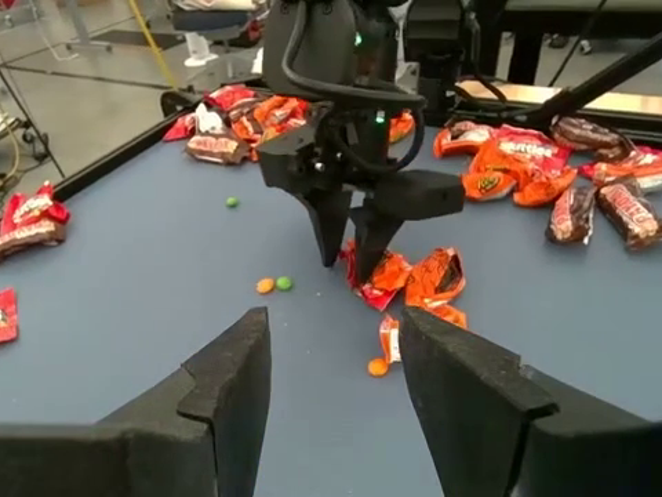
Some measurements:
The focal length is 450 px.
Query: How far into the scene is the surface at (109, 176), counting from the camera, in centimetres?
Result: Around 60.2 centimetres
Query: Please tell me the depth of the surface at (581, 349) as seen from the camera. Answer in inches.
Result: Around 13.4 inches
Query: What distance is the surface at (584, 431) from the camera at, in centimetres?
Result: Around 5.0 centimetres
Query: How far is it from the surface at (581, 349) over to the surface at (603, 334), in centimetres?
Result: Around 2.5 centimetres
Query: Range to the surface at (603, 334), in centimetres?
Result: Around 35.0 centimetres
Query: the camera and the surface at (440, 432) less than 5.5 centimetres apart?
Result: No
